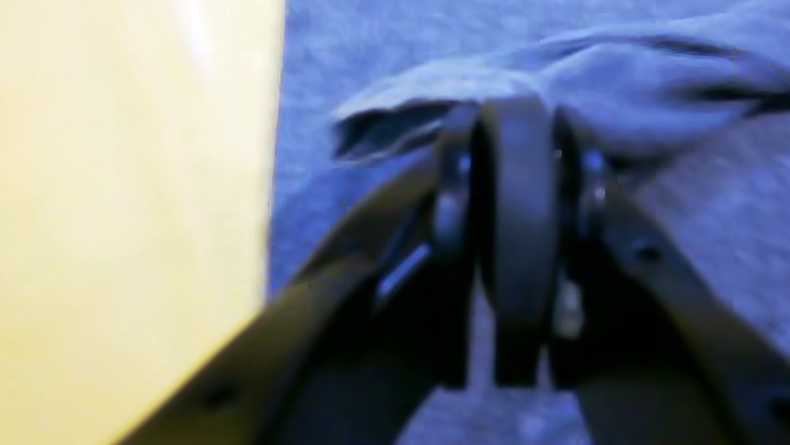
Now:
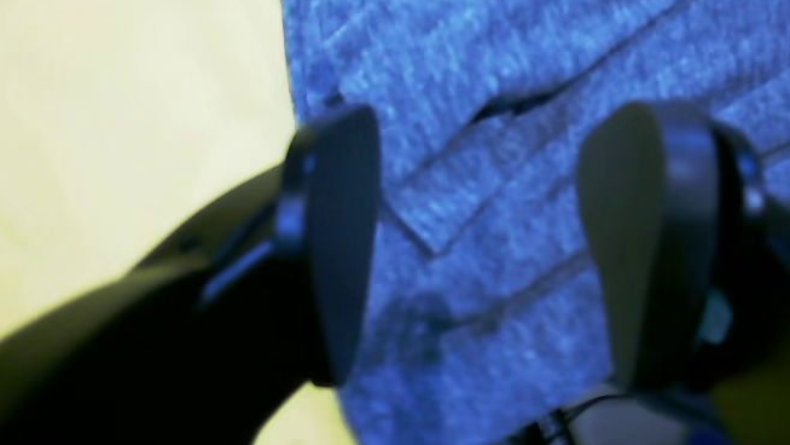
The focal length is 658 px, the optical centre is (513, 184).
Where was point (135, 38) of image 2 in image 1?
[102, 279]
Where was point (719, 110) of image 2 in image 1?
hidden
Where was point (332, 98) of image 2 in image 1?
hidden
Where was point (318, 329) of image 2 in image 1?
on the gripper
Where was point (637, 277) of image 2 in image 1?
on the gripper
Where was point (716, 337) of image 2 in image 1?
on the gripper
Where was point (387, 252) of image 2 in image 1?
out of view
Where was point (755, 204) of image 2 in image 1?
on the gripper
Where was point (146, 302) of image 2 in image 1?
on the gripper
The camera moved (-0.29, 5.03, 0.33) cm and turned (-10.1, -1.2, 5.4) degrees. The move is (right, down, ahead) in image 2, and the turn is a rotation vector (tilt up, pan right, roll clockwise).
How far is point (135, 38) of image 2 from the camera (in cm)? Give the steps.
Match in image 1: (102, 279)
Lens distortion: small
With the camera's turn undone = (102, 279) rotated by (10.1, 1.2, -5.4) degrees = (132, 199)
Shift in y = 199 - 38 = 161 px
Pixels from centre = 199 - 184 = 15 px
Depth = (focal length · move down - pixels from centre · move ahead) / shift = (658 · 5.03 - 15 · 0.33) / 161 = (3309.74 - 4.95) / 161 = 3304.79 / 161 = 20.5 cm
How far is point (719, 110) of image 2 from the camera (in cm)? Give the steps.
Match in image 1: hidden, so can't triangulate
Estimated depth ≈ 24.9 cm
